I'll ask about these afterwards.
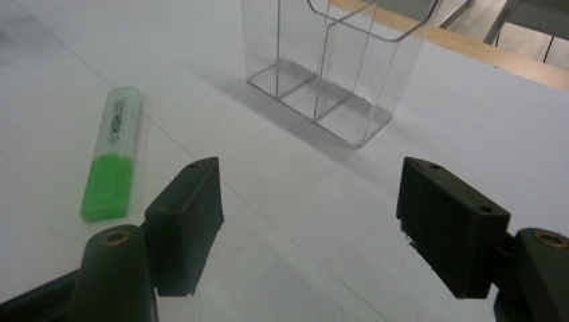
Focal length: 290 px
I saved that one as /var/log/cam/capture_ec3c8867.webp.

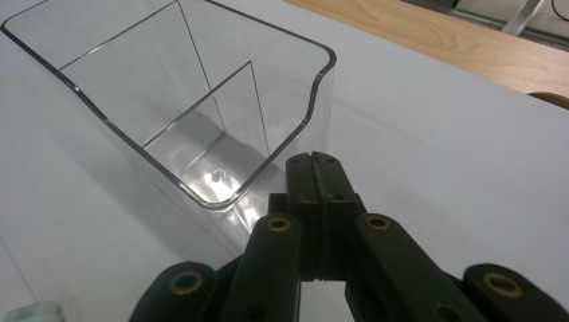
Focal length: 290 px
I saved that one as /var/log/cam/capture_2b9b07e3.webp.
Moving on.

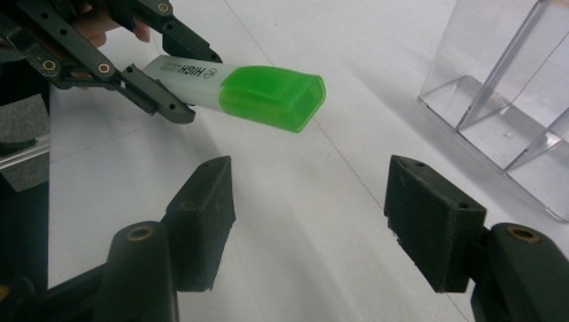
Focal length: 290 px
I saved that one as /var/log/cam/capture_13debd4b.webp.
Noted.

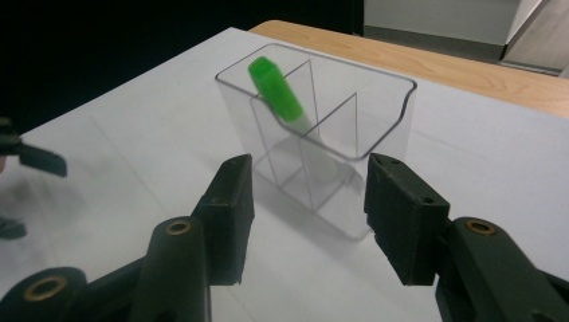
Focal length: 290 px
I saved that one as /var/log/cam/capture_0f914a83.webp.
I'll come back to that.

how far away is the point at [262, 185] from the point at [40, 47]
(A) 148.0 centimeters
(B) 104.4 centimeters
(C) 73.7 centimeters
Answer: (C) 73.7 centimeters
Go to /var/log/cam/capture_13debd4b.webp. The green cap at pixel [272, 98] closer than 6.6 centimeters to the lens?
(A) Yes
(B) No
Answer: (B) No
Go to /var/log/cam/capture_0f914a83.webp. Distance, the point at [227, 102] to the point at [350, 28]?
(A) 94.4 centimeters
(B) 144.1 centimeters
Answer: (B) 144.1 centimeters
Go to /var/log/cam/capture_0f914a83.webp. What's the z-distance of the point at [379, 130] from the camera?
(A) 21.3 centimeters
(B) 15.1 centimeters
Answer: (A) 21.3 centimeters
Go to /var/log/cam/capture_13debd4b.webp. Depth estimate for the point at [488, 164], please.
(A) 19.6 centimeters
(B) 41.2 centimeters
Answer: (A) 19.6 centimeters
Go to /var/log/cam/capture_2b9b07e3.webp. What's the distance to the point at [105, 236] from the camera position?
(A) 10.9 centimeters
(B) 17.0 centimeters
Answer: (B) 17.0 centimeters
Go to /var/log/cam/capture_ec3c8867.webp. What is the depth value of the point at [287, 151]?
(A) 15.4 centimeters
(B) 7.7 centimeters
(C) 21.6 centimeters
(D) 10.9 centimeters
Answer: (C) 21.6 centimeters
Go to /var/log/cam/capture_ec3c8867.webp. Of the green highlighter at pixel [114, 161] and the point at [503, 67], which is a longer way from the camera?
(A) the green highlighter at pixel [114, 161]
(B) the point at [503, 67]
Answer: (B) the point at [503, 67]
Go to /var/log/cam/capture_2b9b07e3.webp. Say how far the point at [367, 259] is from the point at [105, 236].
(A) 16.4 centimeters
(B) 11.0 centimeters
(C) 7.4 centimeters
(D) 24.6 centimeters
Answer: (A) 16.4 centimeters
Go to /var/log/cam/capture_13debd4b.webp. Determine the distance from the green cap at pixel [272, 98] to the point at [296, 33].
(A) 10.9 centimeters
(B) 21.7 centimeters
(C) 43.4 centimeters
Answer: (B) 21.7 centimeters
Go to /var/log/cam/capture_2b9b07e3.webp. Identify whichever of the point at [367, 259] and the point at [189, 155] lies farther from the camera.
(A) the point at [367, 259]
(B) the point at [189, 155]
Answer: (B) the point at [189, 155]
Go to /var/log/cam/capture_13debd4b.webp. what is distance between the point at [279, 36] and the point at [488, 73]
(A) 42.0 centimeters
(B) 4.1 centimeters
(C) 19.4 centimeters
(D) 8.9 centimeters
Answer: (C) 19.4 centimeters
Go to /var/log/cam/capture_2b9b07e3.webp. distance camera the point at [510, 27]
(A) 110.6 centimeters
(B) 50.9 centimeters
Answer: (A) 110.6 centimeters
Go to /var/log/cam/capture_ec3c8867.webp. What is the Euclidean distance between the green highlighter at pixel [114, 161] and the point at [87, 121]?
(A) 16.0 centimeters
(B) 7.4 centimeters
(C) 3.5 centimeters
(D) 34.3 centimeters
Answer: (B) 7.4 centimeters
